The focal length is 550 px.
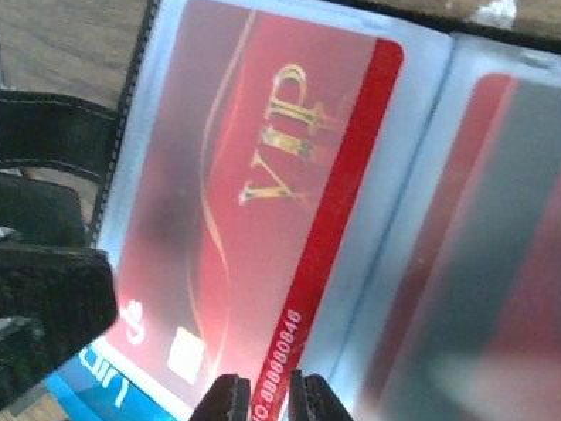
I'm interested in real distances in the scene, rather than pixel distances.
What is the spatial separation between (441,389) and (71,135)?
0.109 metres

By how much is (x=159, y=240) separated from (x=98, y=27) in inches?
2.75

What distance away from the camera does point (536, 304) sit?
0.285ft

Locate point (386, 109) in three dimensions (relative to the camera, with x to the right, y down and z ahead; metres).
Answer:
(0.018, -0.018, 0.098)

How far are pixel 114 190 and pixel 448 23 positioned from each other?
0.087 meters

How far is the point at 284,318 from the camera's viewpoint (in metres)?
0.110

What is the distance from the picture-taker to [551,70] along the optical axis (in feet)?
0.284

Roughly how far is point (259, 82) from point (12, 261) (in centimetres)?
5.7

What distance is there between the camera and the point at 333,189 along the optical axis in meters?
0.103

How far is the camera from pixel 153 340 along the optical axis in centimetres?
13.0

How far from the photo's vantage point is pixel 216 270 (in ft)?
0.388

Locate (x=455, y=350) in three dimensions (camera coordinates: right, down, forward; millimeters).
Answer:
(29, 23, 93)

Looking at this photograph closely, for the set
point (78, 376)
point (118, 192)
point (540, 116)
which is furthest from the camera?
point (78, 376)

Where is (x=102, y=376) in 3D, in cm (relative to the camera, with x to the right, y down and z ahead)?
(-5.1, 4.8, 15.7)

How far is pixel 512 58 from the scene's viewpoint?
0.090 m

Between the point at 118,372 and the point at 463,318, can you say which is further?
the point at 118,372

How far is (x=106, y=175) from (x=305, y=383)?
0.277ft

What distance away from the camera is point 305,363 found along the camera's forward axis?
0.355ft

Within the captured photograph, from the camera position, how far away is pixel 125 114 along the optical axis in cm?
13.9

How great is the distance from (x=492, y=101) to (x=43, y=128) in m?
0.108

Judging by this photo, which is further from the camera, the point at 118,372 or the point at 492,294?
the point at 118,372

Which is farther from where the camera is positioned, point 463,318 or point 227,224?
point 227,224

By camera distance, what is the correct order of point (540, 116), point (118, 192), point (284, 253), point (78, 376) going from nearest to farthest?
1. point (540, 116)
2. point (284, 253)
3. point (118, 192)
4. point (78, 376)
